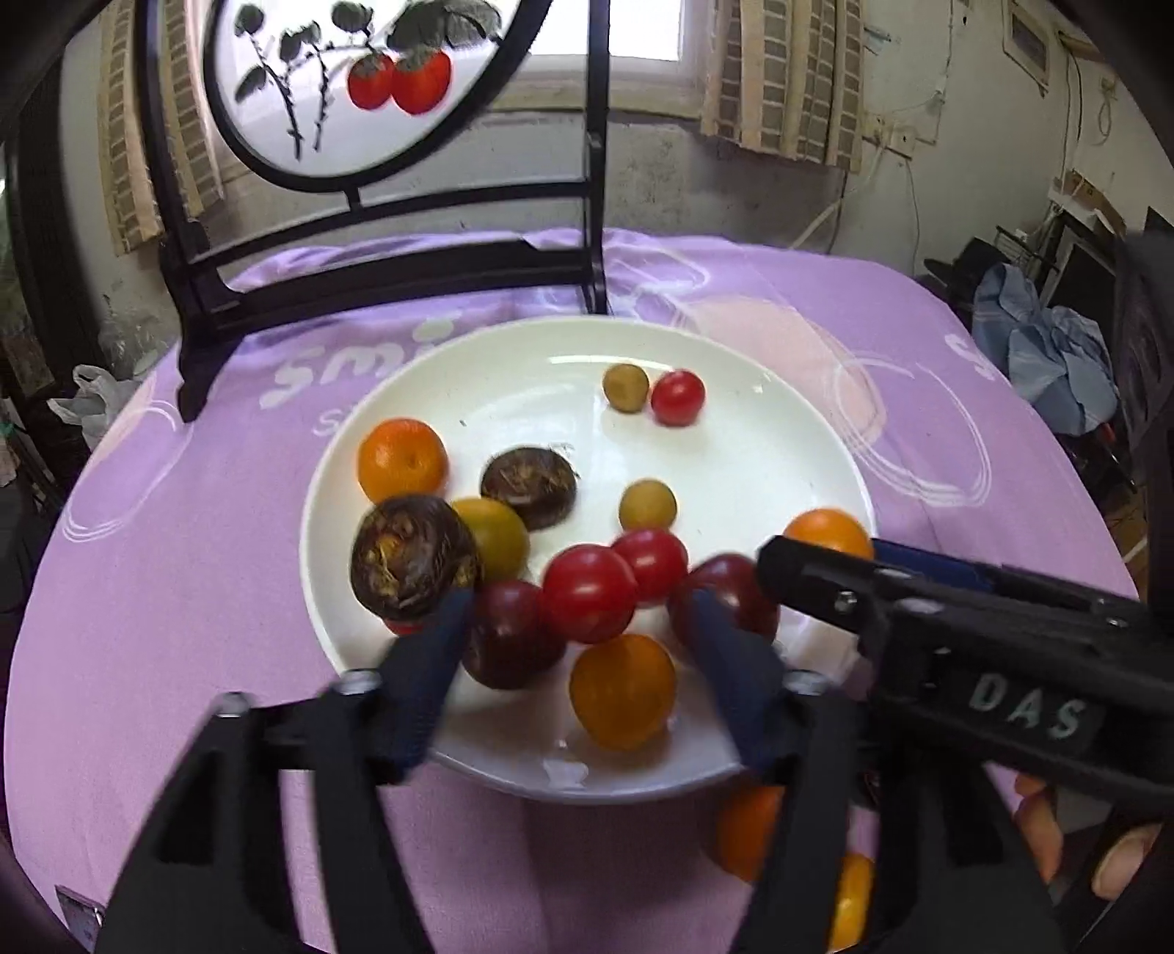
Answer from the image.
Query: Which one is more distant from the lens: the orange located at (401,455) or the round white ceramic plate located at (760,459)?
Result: round white ceramic plate
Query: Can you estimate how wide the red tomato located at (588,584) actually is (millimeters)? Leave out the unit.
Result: 26
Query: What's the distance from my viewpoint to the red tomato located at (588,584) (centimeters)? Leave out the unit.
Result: 12.0
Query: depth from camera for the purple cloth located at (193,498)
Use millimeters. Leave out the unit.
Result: 207
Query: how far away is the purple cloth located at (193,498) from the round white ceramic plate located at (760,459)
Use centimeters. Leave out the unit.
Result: 34.2
